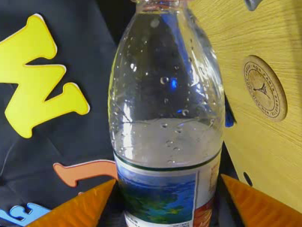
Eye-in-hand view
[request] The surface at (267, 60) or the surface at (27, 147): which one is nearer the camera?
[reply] The nearer one is the surface at (267, 60).
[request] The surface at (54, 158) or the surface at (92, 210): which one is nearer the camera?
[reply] The nearer one is the surface at (92, 210).
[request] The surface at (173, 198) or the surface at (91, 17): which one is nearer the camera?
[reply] The nearer one is the surface at (173, 198).
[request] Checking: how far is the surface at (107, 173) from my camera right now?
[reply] 68.9 cm from the camera.
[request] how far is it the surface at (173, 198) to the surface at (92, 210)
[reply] Around 3.9 cm.
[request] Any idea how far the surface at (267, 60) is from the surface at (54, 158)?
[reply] About 64.4 cm.
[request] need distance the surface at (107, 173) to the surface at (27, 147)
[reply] My estimate is 26.0 cm.
